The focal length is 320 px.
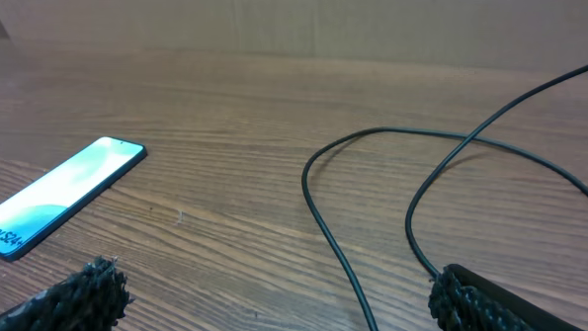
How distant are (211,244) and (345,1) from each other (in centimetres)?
42.1

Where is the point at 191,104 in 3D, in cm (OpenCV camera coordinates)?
(-14.6, -8.7, 45.0)

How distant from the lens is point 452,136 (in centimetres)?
35.3

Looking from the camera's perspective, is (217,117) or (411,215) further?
(217,117)

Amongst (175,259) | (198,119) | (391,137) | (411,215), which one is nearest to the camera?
(175,259)

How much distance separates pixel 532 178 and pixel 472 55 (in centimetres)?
25.6

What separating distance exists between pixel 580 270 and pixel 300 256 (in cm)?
19.3

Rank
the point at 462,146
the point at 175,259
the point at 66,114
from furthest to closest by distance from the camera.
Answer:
the point at 66,114 > the point at 462,146 > the point at 175,259

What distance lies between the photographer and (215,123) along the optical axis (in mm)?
407

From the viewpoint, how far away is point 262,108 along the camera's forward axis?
0.430m

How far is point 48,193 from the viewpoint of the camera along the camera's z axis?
304mm

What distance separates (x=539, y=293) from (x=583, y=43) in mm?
392

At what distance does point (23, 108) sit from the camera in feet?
1.558

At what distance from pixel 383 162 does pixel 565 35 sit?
33.3 cm

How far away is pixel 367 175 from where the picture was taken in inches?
12.29

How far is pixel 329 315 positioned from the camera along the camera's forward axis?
208 mm

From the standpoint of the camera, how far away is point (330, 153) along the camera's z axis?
1.123ft

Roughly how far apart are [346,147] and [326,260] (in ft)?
0.474

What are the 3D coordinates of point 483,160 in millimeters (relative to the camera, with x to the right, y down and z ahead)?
(188, -5, 320)

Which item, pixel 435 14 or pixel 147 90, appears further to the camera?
pixel 147 90

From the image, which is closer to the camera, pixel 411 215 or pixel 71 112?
pixel 411 215

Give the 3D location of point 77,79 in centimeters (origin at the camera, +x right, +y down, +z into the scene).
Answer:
(-38.3, -15.2, 55.1)

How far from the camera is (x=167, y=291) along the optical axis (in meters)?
0.227
